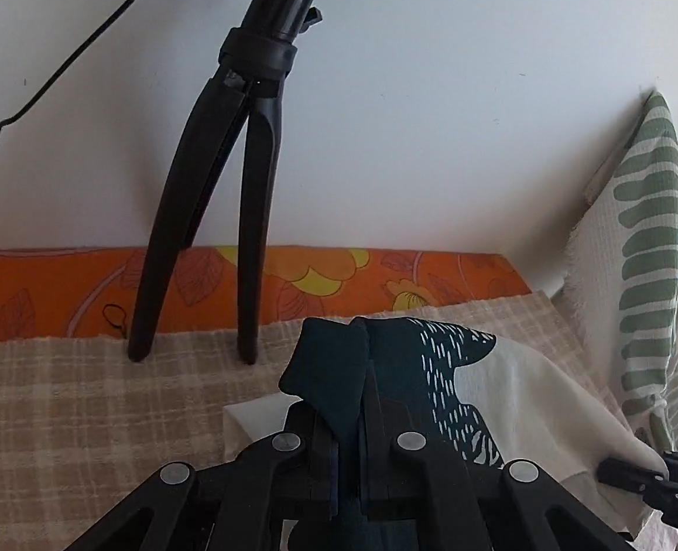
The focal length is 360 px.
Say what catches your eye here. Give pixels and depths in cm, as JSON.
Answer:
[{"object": "green-patterned pillow", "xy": [641, 252], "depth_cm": 41.0}, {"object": "tripod", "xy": [256, 206], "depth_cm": 16.3}]

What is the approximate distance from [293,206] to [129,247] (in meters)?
0.136

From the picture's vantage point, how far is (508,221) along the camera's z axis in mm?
469

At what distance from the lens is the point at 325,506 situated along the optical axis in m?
0.067

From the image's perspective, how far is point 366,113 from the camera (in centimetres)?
24.7

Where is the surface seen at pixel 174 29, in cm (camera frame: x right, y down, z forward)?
(-8.8, -13.0, 14.3)

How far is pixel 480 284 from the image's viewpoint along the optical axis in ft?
1.464

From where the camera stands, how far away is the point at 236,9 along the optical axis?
0.488 ft

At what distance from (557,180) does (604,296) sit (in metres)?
0.198

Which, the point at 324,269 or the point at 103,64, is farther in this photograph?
the point at 324,269

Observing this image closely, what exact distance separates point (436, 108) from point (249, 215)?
0.631ft

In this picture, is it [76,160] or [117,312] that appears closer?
[76,160]

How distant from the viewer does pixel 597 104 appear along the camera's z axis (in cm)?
33.7

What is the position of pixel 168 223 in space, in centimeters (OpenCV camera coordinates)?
(-7.8, -2.4, 15.0)

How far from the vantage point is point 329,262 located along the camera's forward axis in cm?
33.6

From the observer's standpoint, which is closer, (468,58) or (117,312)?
(117,312)

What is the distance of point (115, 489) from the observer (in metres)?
0.128

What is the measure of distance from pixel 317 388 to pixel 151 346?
5.46 inches
